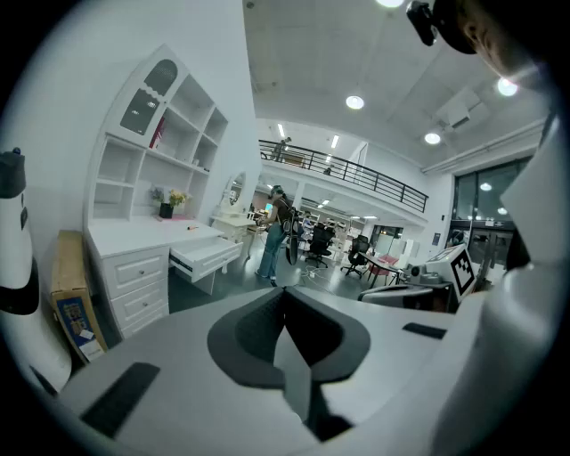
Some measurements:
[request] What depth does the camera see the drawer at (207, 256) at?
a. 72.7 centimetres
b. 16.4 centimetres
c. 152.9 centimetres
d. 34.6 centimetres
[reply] a
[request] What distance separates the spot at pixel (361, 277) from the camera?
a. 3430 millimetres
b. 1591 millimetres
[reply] a
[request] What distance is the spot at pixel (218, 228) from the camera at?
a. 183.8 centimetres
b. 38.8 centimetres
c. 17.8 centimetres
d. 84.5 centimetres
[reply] a
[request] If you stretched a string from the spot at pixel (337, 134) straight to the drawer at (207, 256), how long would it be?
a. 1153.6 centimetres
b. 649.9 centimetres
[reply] b
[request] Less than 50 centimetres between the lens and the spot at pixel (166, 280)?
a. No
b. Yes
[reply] a
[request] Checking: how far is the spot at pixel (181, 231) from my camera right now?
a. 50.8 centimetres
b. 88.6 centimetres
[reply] b
